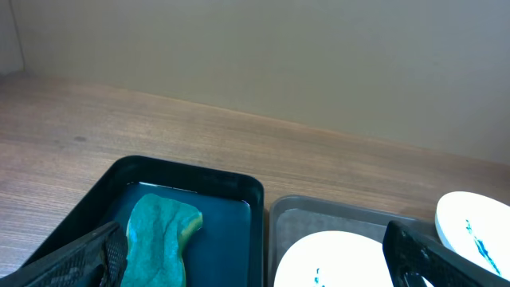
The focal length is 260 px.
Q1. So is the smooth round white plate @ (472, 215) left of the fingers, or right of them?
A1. right

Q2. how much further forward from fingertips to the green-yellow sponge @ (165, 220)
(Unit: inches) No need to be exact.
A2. 5 inches

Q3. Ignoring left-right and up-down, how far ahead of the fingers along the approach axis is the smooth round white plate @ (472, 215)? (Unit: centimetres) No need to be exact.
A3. 23 centimetres

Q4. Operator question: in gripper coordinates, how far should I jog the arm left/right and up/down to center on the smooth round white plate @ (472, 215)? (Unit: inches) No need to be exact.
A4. right by 13 inches and down by 8 inches

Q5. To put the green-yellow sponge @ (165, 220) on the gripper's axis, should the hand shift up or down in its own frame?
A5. down

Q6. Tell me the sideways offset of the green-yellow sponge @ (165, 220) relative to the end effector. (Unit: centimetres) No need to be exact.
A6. left by 9 centimetres

